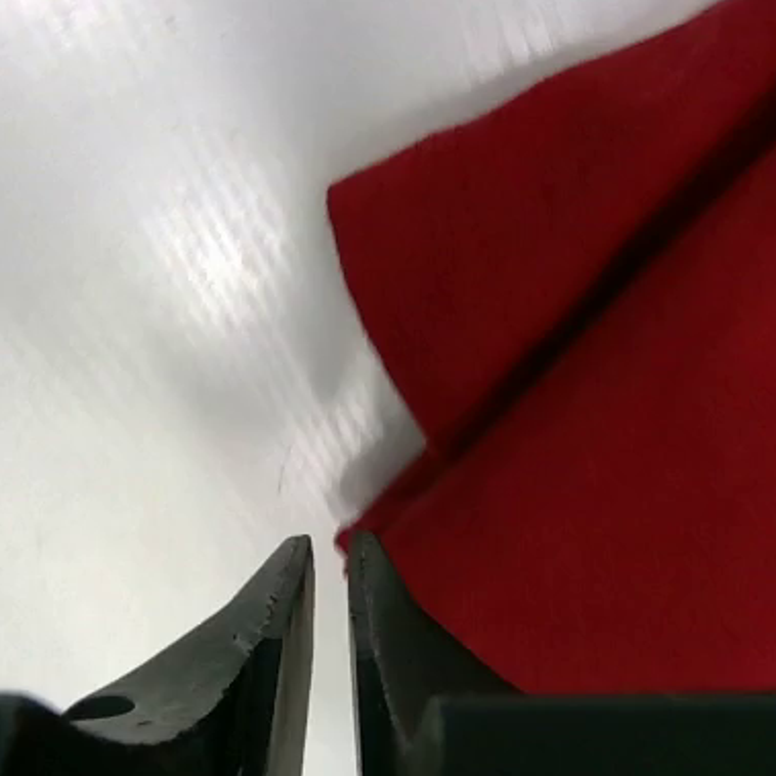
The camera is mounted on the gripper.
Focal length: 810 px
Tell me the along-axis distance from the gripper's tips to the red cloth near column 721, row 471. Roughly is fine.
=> roughly 0.01 m
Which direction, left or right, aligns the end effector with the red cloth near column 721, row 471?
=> right
